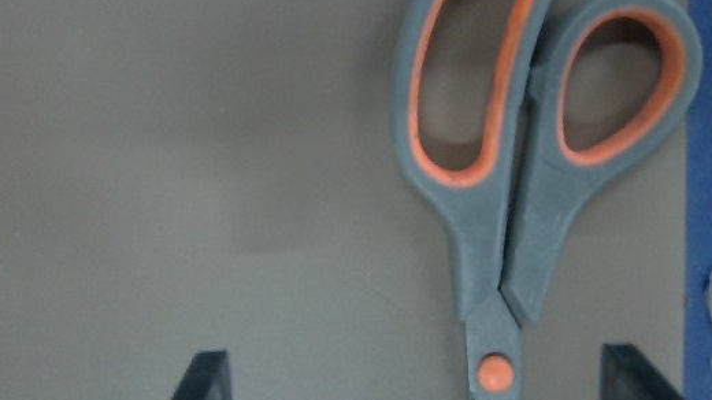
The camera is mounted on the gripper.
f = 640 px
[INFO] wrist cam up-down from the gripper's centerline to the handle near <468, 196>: up by 4.1 centimeters
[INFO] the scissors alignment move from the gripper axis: right by 2.7 centimeters, up by 2.8 centimeters
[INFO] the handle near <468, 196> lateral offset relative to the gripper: right by 1.5 centimeters
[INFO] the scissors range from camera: 17.5 centimeters
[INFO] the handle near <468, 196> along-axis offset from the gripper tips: 1.1 centimeters
